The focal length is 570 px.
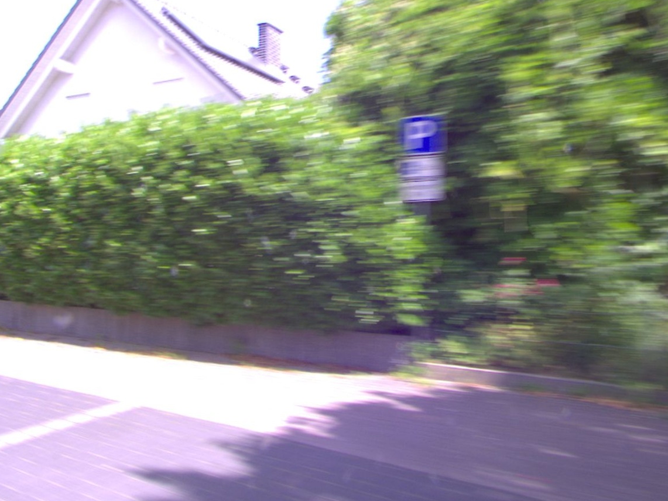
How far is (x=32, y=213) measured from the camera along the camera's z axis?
8.52 metres

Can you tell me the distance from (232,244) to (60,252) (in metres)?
3.16

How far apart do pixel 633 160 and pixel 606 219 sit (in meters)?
0.72

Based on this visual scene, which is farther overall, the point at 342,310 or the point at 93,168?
the point at 93,168

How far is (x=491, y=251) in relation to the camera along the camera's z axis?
661 centimetres

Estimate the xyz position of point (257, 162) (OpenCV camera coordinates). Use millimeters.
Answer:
(-870, -965, 6548)

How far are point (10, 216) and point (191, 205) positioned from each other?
11.9 feet

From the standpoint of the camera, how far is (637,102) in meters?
5.86

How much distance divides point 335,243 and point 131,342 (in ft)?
13.4

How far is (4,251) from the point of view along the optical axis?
29.5 ft

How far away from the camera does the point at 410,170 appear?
254 inches

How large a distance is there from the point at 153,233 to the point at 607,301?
5480 millimetres

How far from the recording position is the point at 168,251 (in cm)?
736

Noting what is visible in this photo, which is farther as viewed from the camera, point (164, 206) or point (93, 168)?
point (93, 168)

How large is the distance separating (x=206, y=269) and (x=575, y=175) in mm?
4345

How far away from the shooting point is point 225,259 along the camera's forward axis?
695cm

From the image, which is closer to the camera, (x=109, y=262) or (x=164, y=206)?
(x=164, y=206)

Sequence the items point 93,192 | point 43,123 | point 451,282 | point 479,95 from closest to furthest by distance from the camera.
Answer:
point 479,95, point 451,282, point 93,192, point 43,123

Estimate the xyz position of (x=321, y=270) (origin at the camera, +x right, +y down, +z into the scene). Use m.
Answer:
(-0.14, 0.21, 6.39)

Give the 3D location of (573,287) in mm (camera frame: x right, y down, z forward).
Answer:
(2570, 380, 6109)

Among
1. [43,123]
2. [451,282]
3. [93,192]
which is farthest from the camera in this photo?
[43,123]

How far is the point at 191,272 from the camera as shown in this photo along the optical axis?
7.18 metres

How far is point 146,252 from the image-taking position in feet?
24.5
